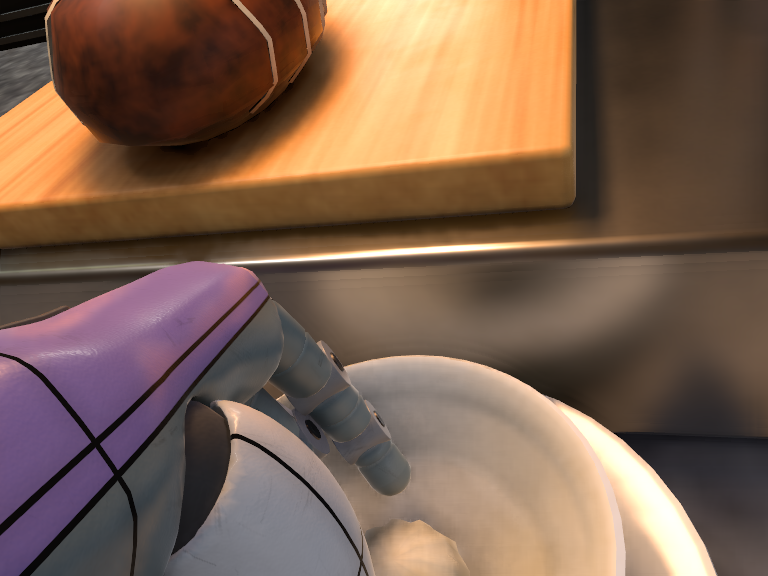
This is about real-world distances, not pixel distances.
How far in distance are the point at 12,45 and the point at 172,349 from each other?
2234 mm

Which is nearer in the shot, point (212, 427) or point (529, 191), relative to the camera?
point (212, 427)

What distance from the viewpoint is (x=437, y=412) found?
0.671 feet

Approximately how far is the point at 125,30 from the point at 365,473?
174 mm

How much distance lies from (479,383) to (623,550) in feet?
0.211

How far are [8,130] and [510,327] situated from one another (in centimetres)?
30.9

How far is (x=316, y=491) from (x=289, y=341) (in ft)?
0.208

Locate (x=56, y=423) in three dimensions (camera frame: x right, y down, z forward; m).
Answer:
(-0.034, 0.014, 0.065)

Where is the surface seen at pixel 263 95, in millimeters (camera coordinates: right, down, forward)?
(-50, -80, 260)

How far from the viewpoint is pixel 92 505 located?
2.46 inches

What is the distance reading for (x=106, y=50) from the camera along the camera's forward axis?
22.4 centimetres

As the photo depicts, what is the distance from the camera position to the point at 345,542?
0.094 meters

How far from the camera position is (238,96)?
245mm

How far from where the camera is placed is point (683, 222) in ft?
0.641

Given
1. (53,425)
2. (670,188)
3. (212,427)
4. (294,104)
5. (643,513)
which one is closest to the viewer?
(53,425)

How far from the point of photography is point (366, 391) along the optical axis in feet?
0.680

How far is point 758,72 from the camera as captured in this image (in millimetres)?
254

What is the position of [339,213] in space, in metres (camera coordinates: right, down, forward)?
(-0.017, -0.028, 0.235)

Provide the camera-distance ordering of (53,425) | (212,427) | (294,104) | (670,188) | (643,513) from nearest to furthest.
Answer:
(53,425) → (212,427) → (643,513) → (670,188) → (294,104)

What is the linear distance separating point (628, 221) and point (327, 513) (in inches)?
5.93

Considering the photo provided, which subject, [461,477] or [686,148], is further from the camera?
[686,148]

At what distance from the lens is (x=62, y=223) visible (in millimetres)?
273

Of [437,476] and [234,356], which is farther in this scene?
[437,476]
